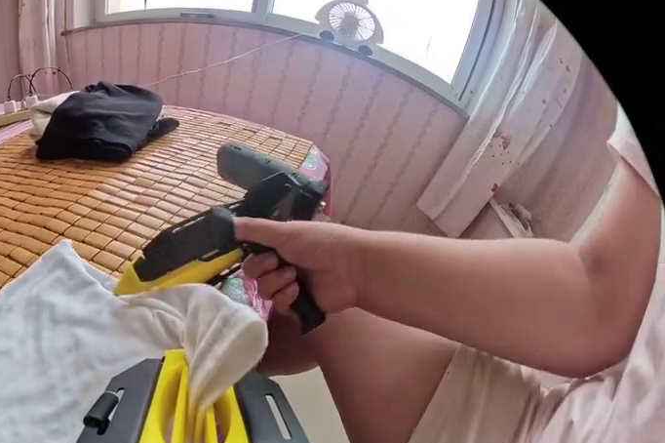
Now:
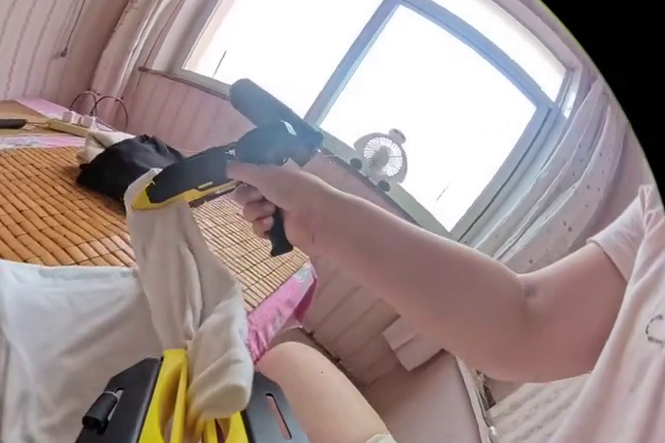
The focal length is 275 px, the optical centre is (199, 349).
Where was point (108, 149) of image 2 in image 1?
[55, 113]
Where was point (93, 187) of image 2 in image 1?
[56, 157]
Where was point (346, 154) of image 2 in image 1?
[312, 30]
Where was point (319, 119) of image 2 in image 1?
[269, 7]
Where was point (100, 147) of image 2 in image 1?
[47, 115]
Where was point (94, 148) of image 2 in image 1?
[42, 119]
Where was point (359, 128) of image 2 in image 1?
[314, 1]
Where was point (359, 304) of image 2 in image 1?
[383, 180]
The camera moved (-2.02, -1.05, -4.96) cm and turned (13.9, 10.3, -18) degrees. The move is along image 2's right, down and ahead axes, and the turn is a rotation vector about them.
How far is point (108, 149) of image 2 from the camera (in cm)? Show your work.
Match in image 1: (55, 113)
Lens distortion: too large to triangulate
Depth ~ 54.7 cm
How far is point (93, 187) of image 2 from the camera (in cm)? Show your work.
Match in image 1: (56, 157)
Lens distortion: too large to triangulate
Depth ~ 58.0 cm
